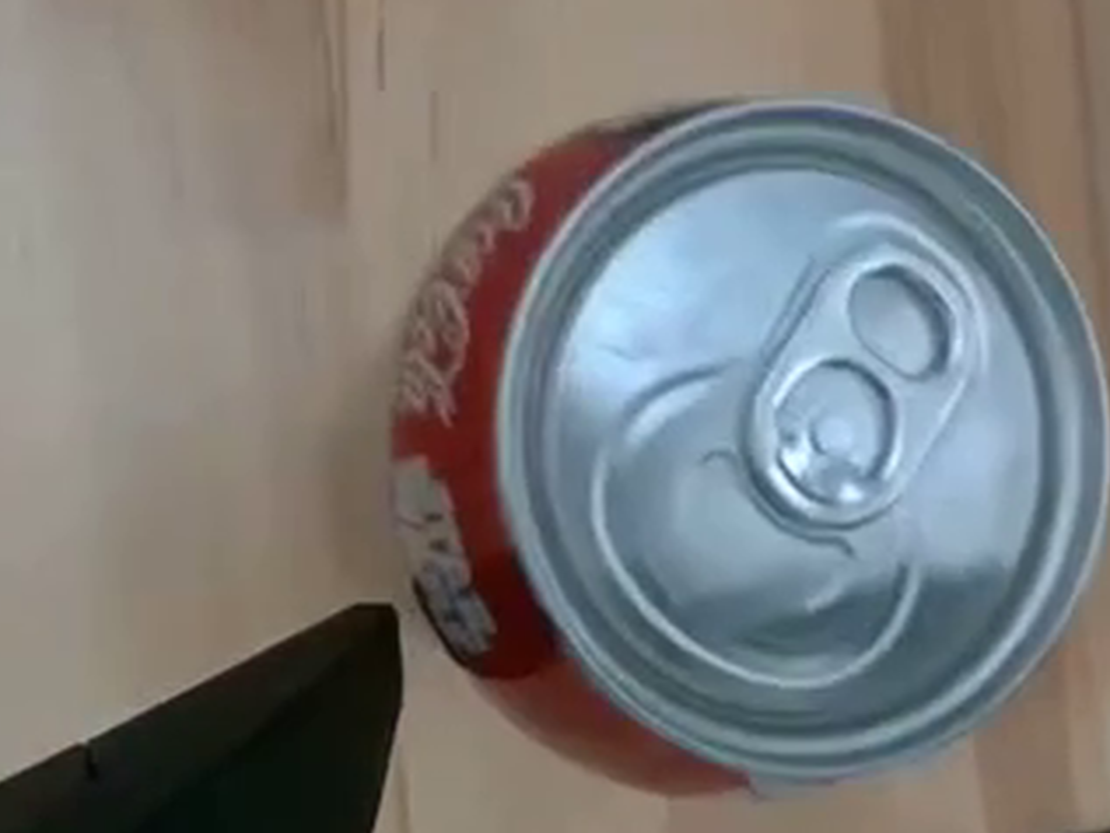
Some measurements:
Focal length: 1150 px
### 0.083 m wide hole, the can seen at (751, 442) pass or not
Yes

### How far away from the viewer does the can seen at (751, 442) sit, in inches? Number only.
3.6

